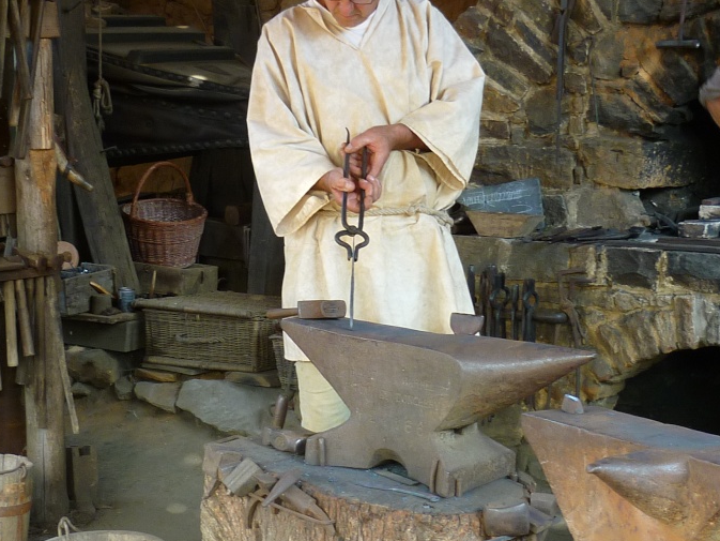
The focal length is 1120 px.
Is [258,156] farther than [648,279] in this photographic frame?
No

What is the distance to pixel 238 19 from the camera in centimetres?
696

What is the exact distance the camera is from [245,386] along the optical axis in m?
5.55

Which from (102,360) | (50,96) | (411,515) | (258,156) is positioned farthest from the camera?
(102,360)

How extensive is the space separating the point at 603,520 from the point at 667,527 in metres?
0.15

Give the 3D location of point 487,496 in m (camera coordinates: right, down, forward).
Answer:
(0.28, 0.50, 2.49)

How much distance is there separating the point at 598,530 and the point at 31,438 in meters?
2.70

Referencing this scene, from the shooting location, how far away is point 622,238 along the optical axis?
15.0 feet

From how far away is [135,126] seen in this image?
248 inches

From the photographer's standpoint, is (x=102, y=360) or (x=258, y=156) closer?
(x=258, y=156)

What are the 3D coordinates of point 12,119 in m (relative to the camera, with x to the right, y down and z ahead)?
(-1.20, -0.52, 3.86)

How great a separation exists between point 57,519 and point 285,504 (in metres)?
1.94

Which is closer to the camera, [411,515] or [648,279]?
[411,515]

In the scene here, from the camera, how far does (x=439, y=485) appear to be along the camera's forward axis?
245 centimetres

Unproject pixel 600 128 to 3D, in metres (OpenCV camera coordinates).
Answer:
(1.03, -0.61, 4.79)

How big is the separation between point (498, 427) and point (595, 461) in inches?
116

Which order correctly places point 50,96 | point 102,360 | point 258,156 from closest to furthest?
1. point 258,156
2. point 50,96
3. point 102,360

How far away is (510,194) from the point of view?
4846mm

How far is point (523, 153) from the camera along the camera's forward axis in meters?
4.91

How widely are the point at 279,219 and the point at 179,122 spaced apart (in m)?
3.60

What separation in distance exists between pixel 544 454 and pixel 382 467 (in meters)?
0.64

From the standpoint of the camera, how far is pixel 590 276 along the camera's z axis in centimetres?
456

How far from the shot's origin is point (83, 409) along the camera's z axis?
5605 millimetres
